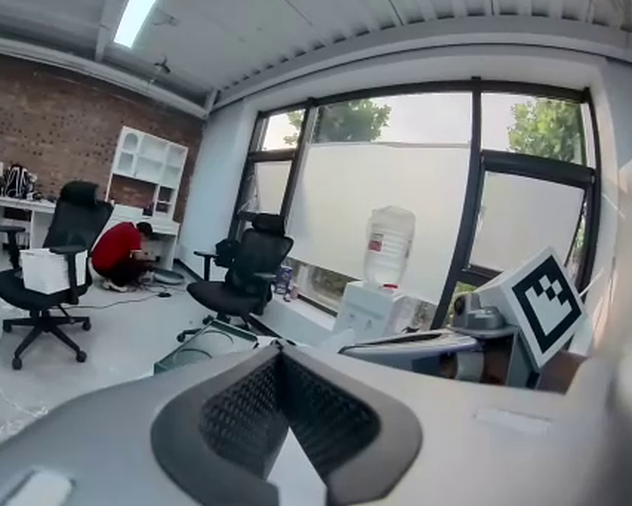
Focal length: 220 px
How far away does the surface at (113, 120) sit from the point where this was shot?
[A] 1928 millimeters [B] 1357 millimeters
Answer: A
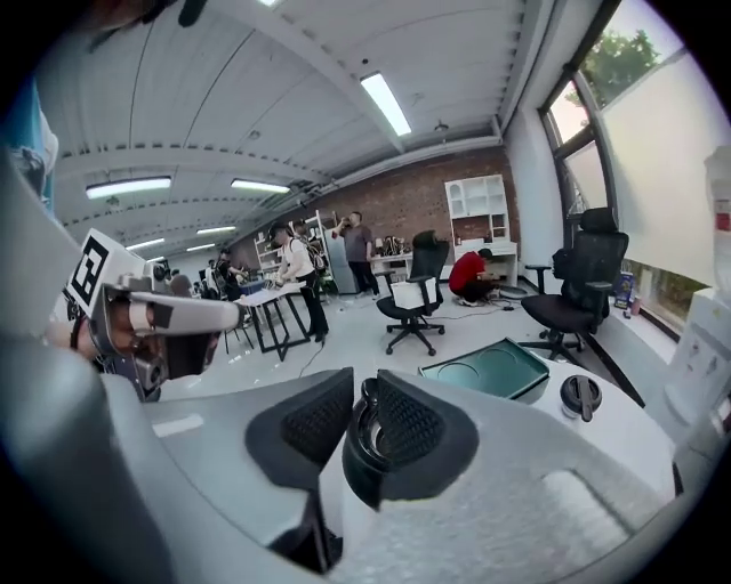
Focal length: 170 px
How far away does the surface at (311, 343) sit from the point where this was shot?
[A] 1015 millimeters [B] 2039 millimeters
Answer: B
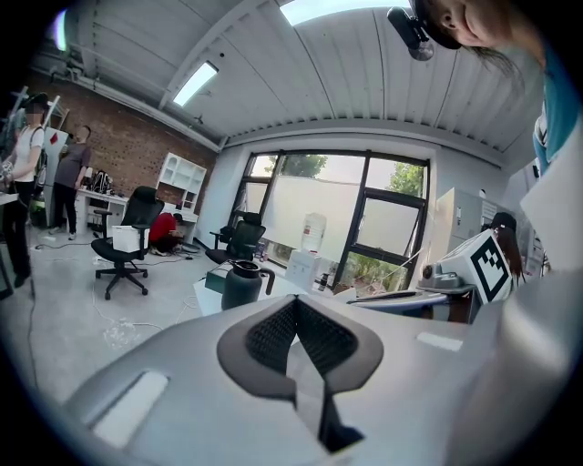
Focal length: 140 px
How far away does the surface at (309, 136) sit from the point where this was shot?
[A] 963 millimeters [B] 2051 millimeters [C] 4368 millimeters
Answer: B
